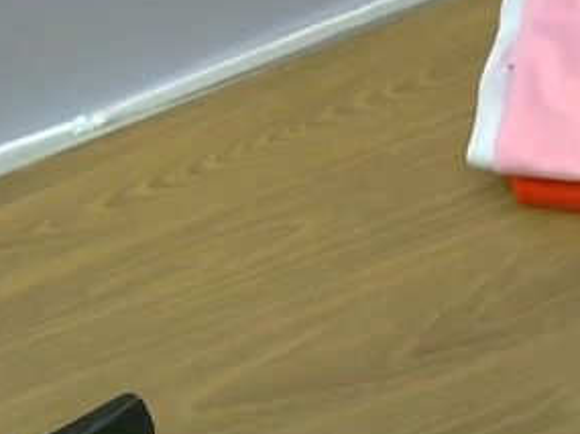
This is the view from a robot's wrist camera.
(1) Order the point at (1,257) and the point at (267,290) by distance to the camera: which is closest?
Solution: Between the point at (267,290) and the point at (1,257), the nearer to the camera turns out to be the point at (267,290).
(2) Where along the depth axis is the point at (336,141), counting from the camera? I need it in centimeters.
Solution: From the lens, the point at (336,141) is about 52.3 centimeters away.
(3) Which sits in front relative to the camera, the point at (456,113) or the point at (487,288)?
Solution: Comparing the point at (456,113) with the point at (487,288), the nearer to the camera is the point at (487,288).
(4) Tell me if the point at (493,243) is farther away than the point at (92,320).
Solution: No
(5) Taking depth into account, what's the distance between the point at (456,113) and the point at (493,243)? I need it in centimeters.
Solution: The distance of the point at (456,113) from the point at (493,243) is about 9.7 centimeters.
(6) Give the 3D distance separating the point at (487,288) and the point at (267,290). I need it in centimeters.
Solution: Straight-line distance, the point at (487,288) to the point at (267,290): 13.5 centimeters.
